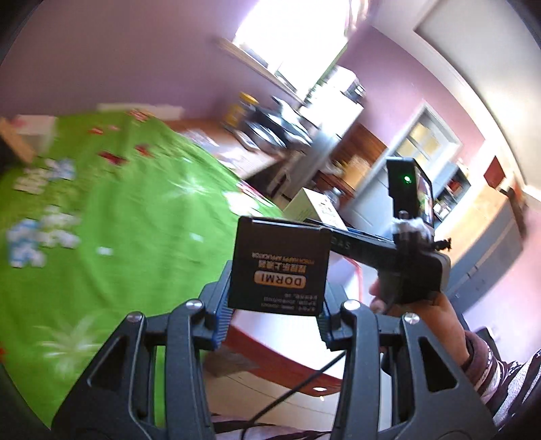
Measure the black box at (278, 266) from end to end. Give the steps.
Physical size: about 4.0 cm
Opposite edges: (232, 261), (326, 272)
Size in the image = sqrt((326 - 232)^2 + (272 - 261)^2) = 95 px
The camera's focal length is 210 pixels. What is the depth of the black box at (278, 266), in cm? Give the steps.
Distance = focal length * physical size / size in the image = 210 * 4.0 / 95 = 8.8 cm
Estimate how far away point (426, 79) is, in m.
1.64
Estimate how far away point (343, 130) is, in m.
1.82
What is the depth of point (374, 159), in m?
2.30
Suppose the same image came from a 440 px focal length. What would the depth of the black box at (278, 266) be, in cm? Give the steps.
Distance = focal length * physical size / size in the image = 440 * 4.0 / 95 = 18.5 cm
